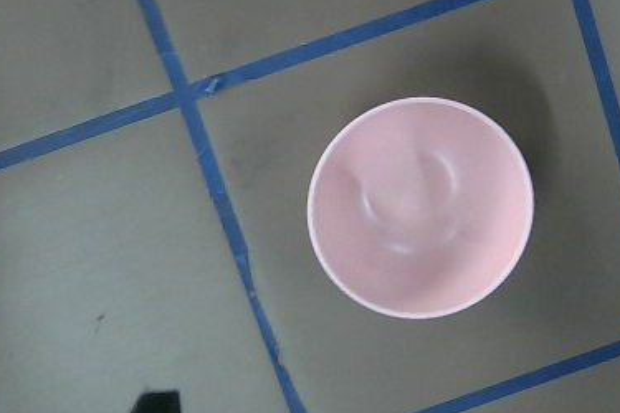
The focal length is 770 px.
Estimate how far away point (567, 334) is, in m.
0.466
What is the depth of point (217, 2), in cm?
42.8
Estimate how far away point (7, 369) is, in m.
0.453
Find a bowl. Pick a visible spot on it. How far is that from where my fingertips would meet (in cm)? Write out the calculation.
Where the fingertips would meet: at (411, 405), depth ≈ 16.0 cm
Bowl: at (422, 192), depth ≈ 44.4 cm
Ahead = object depth - fingertip depth = 44.4 - 16.0 = 28.4 cm
Right of the fingertips ≈ 2.8 cm
Down from the fingertips ≈ -2.2 cm
Straight-line distance = √(ahead² + right² + down²) = √(28.4² + 2.8² + (-2.2)²) = 28.6 cm
